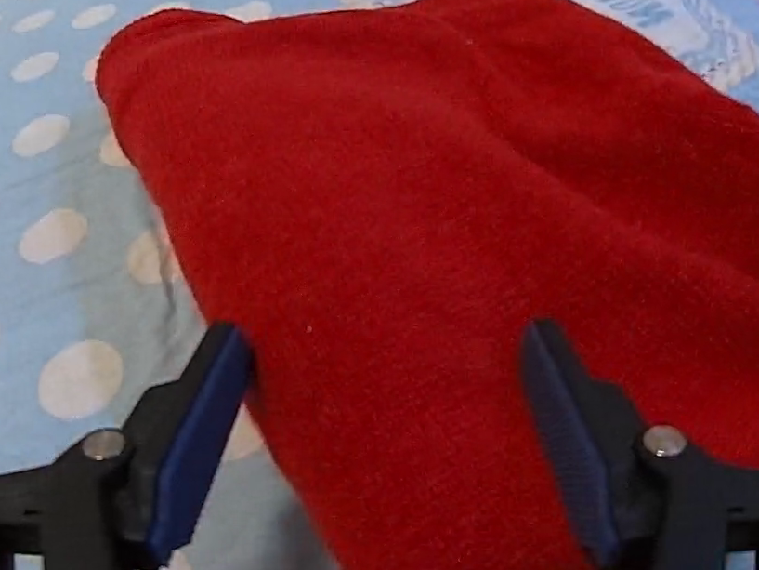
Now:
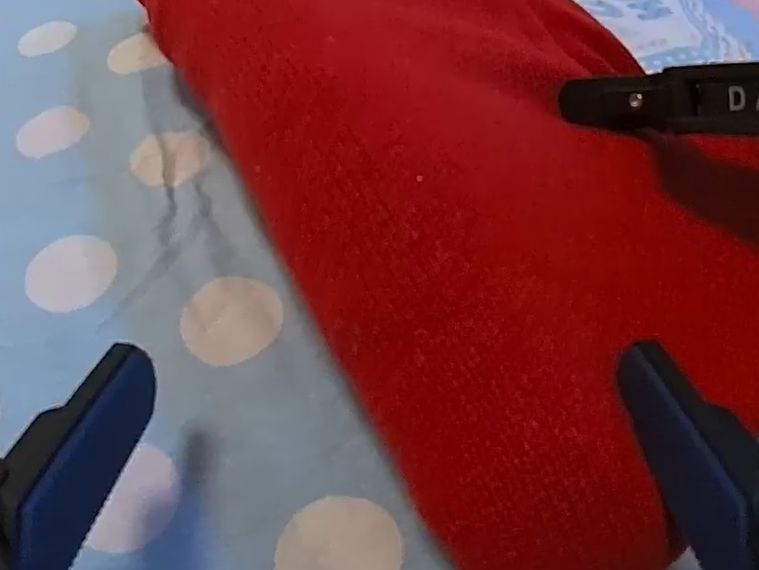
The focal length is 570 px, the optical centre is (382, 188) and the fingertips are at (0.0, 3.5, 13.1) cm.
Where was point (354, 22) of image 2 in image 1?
[324, 104]
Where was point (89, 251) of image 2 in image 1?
[95, 356]
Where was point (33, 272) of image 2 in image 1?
[45, 381]
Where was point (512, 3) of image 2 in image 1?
[496, 46]
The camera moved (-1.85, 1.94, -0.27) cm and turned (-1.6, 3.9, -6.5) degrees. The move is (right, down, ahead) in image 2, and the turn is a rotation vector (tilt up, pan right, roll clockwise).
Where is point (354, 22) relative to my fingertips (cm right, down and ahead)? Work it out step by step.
Match in image 1: (324, 104)
Lens distortion: small
Without the rotation = (324, 104) rotated by (1.6, -3.9, 6.5) degrees = (295, 79)
Shift in x = 295 - 354 = -59 px
Pixels from centre = 295 - 382 = -87 px
Depth = (focal length * move right - pixels from centre * move ahead) / shift = (570 * (-1.85) - (-87) * (-0.27)) / (-59) = (-1054.5 - 23.49) / (-59) = -1077.99 / (-59) = 18.3 cm
Right of the camera = (x - centre x) * depth / focal length = (354 - 382) * 18.3 / 570 = -0.9 cm
Down from the camera = (y - centre y) * depth / focal length = (22 - 188) * 18.3 / 570 = -5.3 cm
Offset = (right, down, depth) - fingertips = (-0.9, -5.3, 18.3) - (0.0, 3.5, 13.1) = (-0.9, -8.8, 5.2) cm
If I closed now, would that point be between the fingertips? no
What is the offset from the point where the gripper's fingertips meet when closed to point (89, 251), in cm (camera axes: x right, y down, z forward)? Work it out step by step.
Match in image 1: (95, 356)
Lens distortion: too large to triangulate
Depth: about 16.3 cm
Right of the camera: about -9.3 cm
Down from the camera: about 2.0 cm
Offset = (right, down, depth) - fingertips = (-9.3, 2.0, 16.3) - (0.0, 3.5, 13.1) = (-9.3, -1.5, 3.2) cm
If I closed now, would that point be between the fingertips? no
